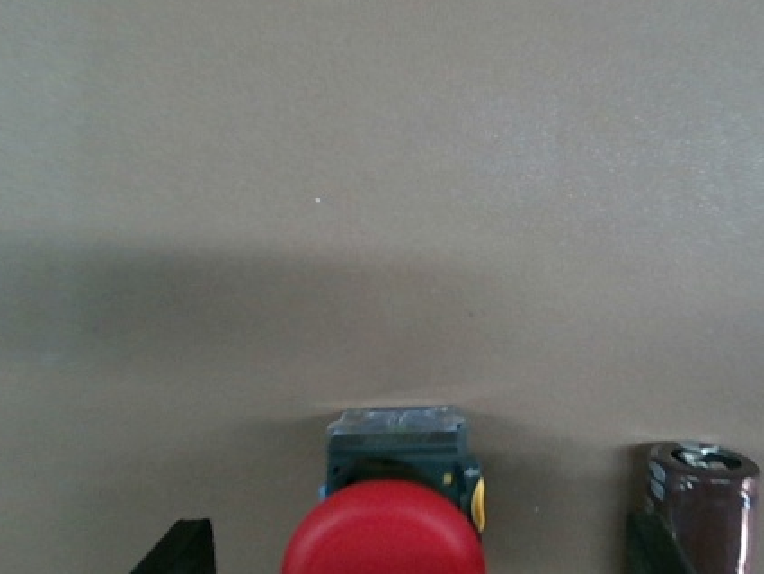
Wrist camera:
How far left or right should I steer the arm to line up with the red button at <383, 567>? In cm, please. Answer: left by 0.5
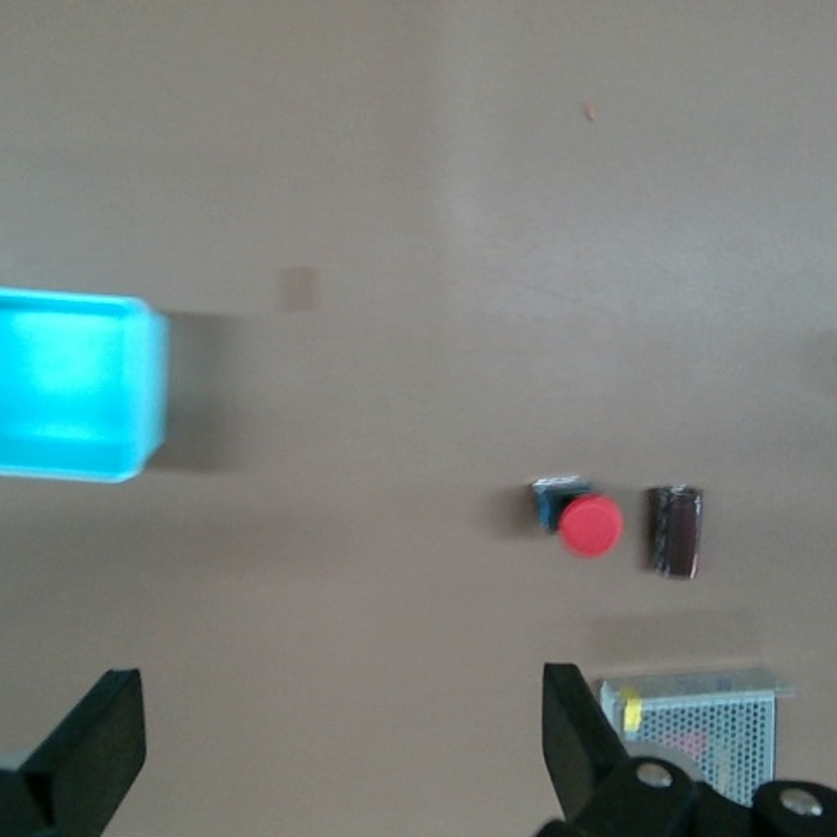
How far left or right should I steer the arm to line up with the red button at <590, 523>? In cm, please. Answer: right by 13.4
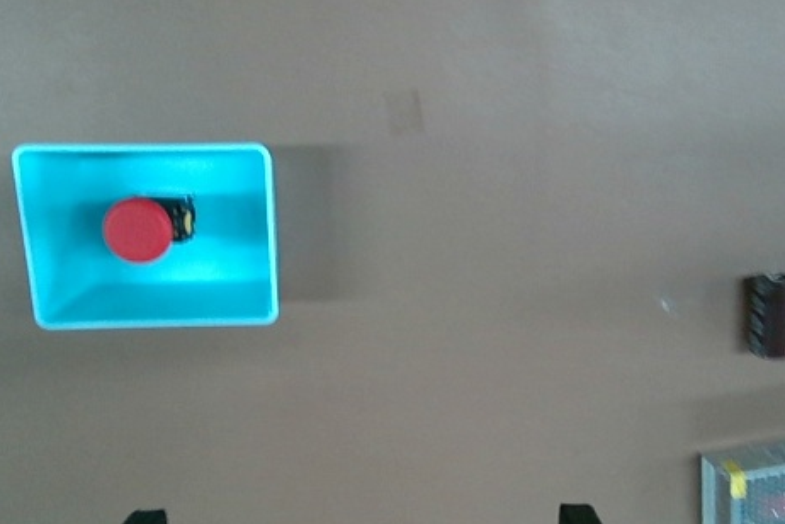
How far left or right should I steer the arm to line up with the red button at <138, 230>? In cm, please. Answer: left by 14.4
